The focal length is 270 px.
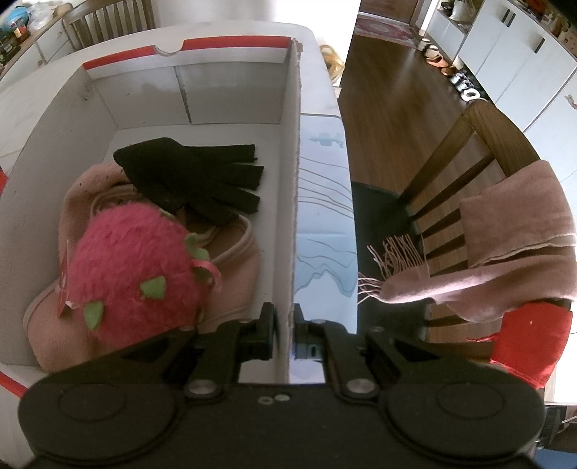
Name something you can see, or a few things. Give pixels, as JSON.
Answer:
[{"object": "cardboard box", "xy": [291, 203]}]

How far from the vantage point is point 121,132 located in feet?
0.85

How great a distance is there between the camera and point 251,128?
26.3 centimetres

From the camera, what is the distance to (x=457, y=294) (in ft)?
1.31

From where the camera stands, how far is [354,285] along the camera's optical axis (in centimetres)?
21.8

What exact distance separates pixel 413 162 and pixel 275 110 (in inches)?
46.69

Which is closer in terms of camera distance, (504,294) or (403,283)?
(504,294)

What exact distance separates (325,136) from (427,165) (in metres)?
0.37

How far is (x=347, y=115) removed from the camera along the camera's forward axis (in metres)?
1.26

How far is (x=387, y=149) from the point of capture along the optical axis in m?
1.20

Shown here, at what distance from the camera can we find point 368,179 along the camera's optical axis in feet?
3.70

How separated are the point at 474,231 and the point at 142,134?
0.53 metres

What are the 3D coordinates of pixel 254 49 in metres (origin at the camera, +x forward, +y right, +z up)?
(0.176, -0.024, 0.162)

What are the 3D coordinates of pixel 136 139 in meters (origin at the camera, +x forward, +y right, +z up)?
(0.256, -0.166, 0.123)

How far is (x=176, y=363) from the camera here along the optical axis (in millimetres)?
68

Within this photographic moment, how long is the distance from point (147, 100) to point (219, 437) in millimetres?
293

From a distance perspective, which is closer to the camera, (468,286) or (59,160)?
(59,160)

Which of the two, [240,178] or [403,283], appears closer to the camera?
[240,178]
